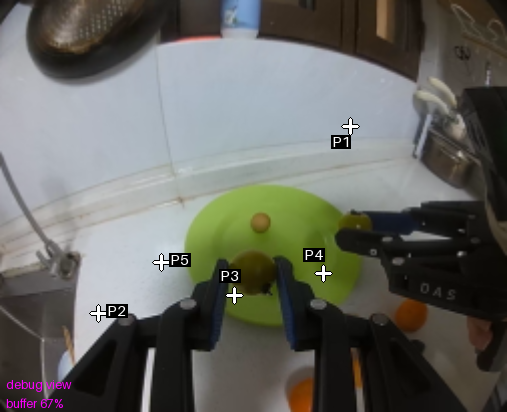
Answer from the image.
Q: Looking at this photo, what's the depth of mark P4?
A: Approx. 8.9 inches.
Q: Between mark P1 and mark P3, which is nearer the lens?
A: Mark P3.
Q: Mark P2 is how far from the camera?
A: Approx. 6.8 inches.
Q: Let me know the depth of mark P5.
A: Approx. 9.5 inches.
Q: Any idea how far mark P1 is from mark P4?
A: Approx. 13.0 inches.
